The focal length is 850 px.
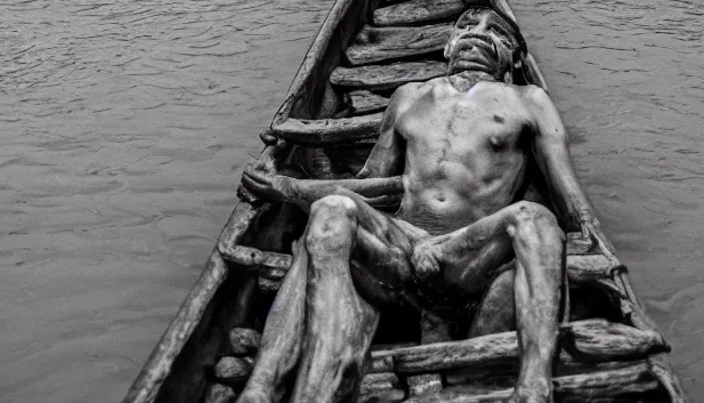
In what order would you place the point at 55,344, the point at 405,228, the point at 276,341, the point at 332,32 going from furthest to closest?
the point at 332,32, the point at 55,344, the point at 405,228, the point at 276,341

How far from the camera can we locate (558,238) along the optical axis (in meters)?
2.77

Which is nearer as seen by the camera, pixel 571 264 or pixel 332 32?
pixel 571 264

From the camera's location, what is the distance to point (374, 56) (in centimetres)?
534

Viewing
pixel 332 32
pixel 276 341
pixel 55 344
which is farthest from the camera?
pixel 332 32

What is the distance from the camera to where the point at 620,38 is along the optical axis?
728cm

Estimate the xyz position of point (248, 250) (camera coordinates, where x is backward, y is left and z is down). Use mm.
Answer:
(-3435, 422, 199)

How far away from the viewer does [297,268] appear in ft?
9.73

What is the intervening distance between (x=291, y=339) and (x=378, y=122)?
1748mm

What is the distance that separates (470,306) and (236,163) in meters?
2.86

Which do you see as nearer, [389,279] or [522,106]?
[389,279]

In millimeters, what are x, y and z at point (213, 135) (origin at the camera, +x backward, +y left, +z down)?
(-6019, 985, -472)

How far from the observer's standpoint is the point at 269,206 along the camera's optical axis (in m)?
3.85

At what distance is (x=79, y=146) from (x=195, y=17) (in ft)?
8.12

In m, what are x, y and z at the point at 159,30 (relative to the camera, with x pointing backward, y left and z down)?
(-7.71, 1.77, -1.57)

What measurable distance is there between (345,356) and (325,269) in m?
0.29

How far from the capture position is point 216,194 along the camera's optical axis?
209 inches

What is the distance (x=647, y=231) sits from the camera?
476cm

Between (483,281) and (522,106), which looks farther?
(522,106)

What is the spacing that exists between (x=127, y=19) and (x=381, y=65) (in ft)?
11.8

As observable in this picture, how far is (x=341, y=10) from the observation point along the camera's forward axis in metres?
5.38

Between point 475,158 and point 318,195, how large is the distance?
2.16 ft

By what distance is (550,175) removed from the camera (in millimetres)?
3494
